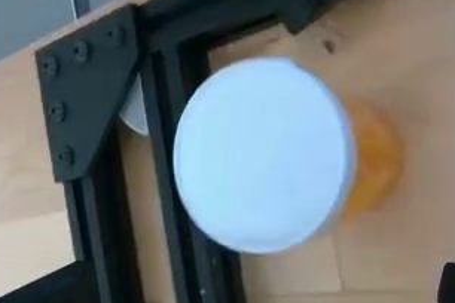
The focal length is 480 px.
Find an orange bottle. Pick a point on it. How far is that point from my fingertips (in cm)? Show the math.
Where the fingertips would meet: pixel (267, 292), depth ≈ 11.0 cm
Orange bottle: pixel (272, 159), depth ≈ 11.1 cm
Forward = object depth - fingertip depth = 11.1 - 11.0 = 0.1 cm
Right of the fingertips ≈ 0.1 cm
Down from the fingertips ≈ -3.0 cm
Distance = sqrt(forward^2 + right^2 + down^2) = sqrt(0.1^2 + 0.1^2 + (-3.0)^2) = 3.0 cm
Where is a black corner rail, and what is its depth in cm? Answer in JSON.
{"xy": [179, 275], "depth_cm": 18.8}
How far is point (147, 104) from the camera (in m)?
0.189
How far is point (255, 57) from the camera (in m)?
0.184
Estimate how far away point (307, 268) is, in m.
0.181
